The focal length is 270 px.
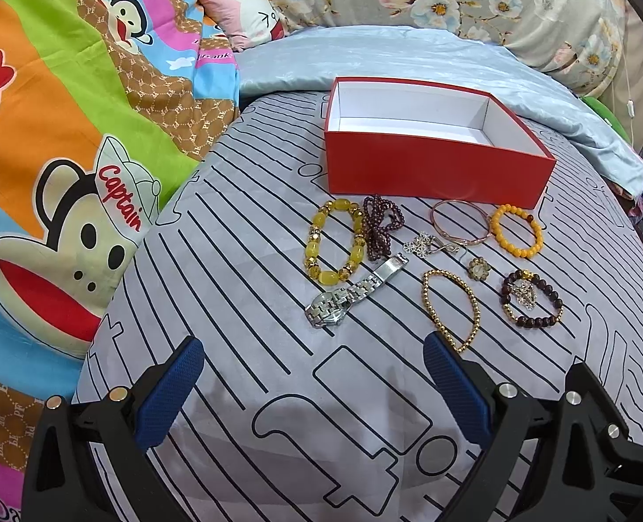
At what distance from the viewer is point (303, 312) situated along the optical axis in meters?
0.183

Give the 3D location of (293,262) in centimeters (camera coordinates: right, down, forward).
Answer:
(-2.2, 0.1, 20.8)

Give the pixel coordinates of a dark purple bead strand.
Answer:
(380,226)

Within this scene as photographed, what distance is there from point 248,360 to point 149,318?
93mm

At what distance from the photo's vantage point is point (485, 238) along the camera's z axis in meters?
0.207

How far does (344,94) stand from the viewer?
32.4 centimetres

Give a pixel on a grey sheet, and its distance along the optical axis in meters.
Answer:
(267, 305), 0.187 meters

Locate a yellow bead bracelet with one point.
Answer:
(336, 246)

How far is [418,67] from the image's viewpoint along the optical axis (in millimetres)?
447

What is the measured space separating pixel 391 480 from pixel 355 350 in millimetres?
87

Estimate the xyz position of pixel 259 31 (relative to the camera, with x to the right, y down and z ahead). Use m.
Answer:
(-0.215, -0.828, 0.698)

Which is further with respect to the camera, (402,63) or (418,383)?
(402,63)

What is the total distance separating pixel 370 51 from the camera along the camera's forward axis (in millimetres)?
546

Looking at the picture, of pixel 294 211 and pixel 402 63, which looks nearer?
pixel 294 211

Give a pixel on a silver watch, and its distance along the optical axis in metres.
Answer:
(351, 298), 0.184 metres

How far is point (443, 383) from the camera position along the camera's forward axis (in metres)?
0.091

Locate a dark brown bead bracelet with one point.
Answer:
(531, 301)

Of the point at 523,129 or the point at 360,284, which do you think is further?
the point at 523,129

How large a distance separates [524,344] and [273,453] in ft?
0.602

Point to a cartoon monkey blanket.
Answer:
(56, 155)

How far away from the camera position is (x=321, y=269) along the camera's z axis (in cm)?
20.3

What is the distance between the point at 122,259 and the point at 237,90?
1.270 ft

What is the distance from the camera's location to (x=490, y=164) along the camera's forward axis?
19.8 cm
